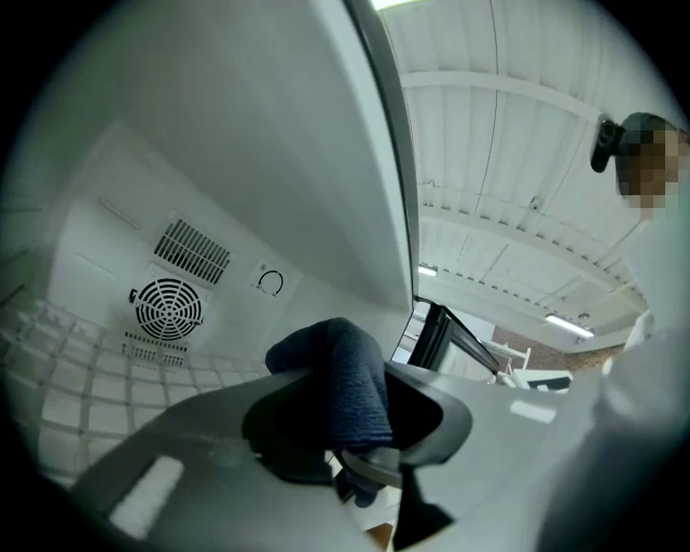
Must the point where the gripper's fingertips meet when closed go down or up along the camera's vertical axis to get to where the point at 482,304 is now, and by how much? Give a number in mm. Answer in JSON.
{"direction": "down", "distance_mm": 430}

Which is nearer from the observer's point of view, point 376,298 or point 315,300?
point 376,298

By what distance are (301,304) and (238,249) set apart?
135 millimetres

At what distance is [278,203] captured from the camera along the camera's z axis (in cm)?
9.7

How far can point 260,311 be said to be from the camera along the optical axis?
0.815 feet

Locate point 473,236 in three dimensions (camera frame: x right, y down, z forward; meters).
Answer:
(1.709, -0.616, 1.904)

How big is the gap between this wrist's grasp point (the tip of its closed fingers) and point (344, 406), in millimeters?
53

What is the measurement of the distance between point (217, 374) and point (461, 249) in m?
2.914

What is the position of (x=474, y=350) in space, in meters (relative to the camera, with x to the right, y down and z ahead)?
(0.235, 0.133, 0.250)

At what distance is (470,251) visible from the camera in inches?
85.97

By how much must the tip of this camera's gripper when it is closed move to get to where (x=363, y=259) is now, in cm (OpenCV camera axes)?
(0.2, -6.9, 0.9)

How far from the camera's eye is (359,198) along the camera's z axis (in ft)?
0.209

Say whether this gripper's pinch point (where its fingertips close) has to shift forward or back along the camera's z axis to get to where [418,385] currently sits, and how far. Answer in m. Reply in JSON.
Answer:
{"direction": "back", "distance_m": 0.043}

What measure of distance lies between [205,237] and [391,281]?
0.216 meters

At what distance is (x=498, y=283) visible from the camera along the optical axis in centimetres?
233.3

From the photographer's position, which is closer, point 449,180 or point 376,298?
point 376,298

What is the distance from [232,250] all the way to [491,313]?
393.5cm

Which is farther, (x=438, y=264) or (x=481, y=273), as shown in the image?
(x=438, y=264)

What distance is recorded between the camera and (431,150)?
126.0cm

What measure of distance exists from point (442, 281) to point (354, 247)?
3.515 m

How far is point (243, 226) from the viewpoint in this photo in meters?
0.183

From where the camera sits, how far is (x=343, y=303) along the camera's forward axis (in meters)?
0.247

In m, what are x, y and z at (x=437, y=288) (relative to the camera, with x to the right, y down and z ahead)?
(1.885, 0.165, 3.304)

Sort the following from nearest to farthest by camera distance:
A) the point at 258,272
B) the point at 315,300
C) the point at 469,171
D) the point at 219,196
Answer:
the point at 219,196, the point at 258,272, the point at 315,300, the point at 469,171

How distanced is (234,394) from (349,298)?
20.0cm

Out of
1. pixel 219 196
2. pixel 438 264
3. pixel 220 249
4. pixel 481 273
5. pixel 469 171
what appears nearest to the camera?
pixel 219 196

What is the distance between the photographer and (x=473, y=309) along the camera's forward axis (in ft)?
9.310
